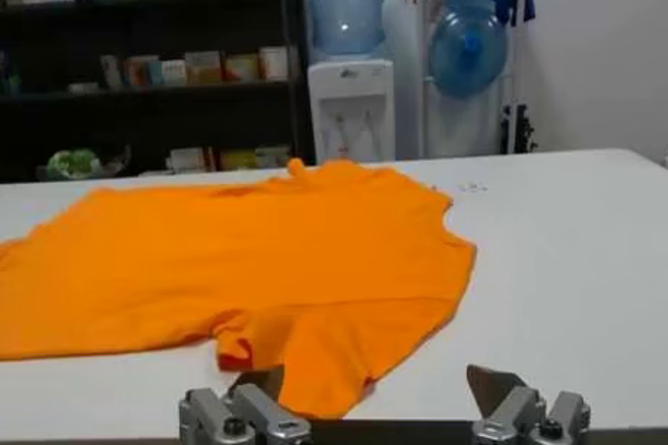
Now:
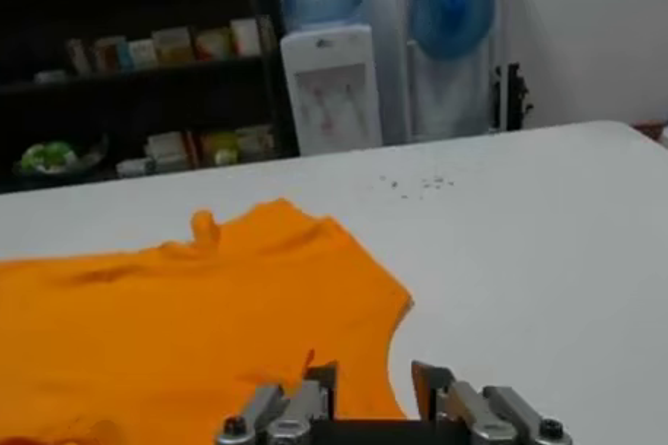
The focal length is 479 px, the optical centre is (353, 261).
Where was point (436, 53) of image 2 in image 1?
[450, 90]
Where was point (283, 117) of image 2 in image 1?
[304, 139]
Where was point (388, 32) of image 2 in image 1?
[406, 68]
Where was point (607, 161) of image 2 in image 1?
[619, 178]
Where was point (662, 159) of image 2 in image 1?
[665, 179]
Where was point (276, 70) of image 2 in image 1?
[301, 95]
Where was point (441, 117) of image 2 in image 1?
[450, 149]
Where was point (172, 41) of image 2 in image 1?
[203, 63]
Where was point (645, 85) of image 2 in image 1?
[641, 132]
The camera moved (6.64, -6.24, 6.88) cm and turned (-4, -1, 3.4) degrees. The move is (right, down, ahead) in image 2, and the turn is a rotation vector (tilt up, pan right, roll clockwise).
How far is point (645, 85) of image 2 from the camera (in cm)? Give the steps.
Same point in image 1: (641, 132)
Lens distortion: small
Corrected for the turn = (641, 132) rotated by (4, 1, -3.4) degrees = (650, 76)
Parallax in y = 76 - 85 = -9 px, too small to triangulate
Depth by eye ≈ 191.8 cm
